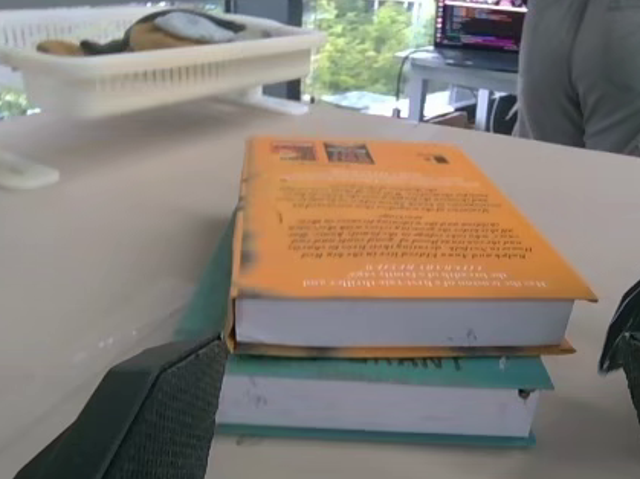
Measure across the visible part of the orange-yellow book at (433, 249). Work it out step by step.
Physical size ≈ 15.4 cm
Edge pixels: (233, 244), (557, 253)
Size in the image = √((557 - 233)² + (253 - 244)²) = 324 px
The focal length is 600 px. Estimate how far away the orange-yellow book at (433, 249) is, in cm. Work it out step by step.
Distance from the camera = focal length × physical size / size in the image = 600 × 15.4 / 324 = 28.5 cm
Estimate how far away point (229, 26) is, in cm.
63.2
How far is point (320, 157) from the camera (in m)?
0.40
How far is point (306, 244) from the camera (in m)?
0.28
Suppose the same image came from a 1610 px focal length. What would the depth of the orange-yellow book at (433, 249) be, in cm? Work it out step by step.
Distance from the camera = focal length × physical size / size in the image = 1610 × 15.4 / 324 = 76.5 cm
